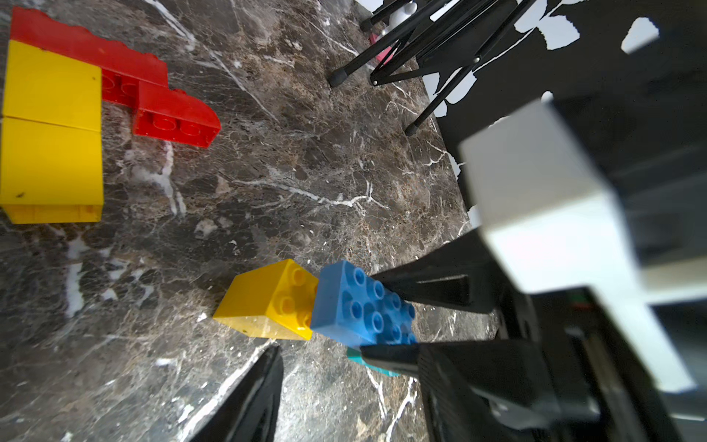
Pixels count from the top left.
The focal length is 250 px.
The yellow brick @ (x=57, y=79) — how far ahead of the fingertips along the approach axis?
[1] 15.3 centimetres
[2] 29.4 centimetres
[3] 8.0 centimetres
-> [3] 8.0 centimetres
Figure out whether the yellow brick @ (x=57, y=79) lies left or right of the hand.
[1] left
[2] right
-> [1] left
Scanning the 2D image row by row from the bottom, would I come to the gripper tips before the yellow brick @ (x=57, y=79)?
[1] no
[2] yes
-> [2] yes
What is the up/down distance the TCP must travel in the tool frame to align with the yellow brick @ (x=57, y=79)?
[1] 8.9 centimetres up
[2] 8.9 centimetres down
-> [1] 8.9 centimetres up
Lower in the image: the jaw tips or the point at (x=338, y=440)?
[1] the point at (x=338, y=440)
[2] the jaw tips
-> [1] the point at (x=338, y=440)
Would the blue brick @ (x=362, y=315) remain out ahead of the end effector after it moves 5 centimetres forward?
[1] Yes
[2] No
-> [2] No
